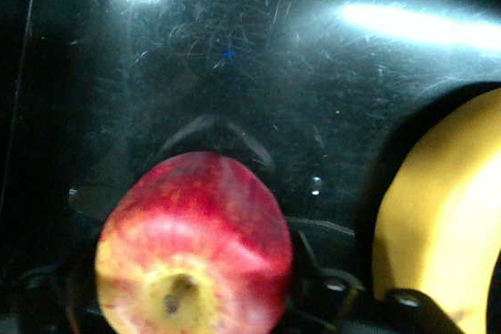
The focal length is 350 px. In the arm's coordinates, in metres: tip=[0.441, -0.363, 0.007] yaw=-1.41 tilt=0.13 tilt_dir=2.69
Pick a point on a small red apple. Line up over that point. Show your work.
Small red apple: at (196, 249)
Going straight down, the gripper lands at: (194, 253)
Error right in the picture ≈ 0.007 m
Error up in the picture ≈ 0.027 m
Picture right, in the arm's axes = (cos(yaw), sin(yaw)) = (cos(-1.41), sin(-1.41)) = (0.160, -0.987)
Picture up, in the arm's axes = (-sin(yaw), cos(yaw)) = (0.987, 0.160)
Move = error right × picture right + error up × picture up = 0.007 × (0.160, -0.987) + 0.027 × (0.987, 0.160) = (0.028, -0.003) m
New position = tip + move = (0.441, -0.363) + (0.028, -0.003) = (0.469, -0.366) m
Length of the move = √(0.028² + (-0.003)²) = 0.028 m
Already lined up (within 0.02 m)? 0.028 ≥ 0.02, so no
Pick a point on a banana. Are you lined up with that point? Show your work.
Banana: at (446, 208)
Going straight down, the gripper lands at: (194, 253)
Error right in the picture ≈ 0.097 m
Error up in the picture ≈ 0.036 m
Picture right, in the arm's axes = (cos(yaw), sin(yaw)) = (cos(-1.41), sin(-1.41)) = (0.160, -0.987)
Picture up, in the arm's axes = (-sin(yaw), cos(yaw)) = (0.987, 0.160)
Move = error right × picture right + error up × picture up = 0.097 × (0.160, -0.987) + 0.036 × (0.987, 0.160) = (0.051, -0.090) m
New position = tip + move = (0.441, -0.363) + (0.051, -0.090) = (0.492, -0.453) m
Length of the move = √(0.051² + (-0.090)²) = 0.103 m
Lined up (within 0.02 m)? 0.103 ≥ 0.02, so no
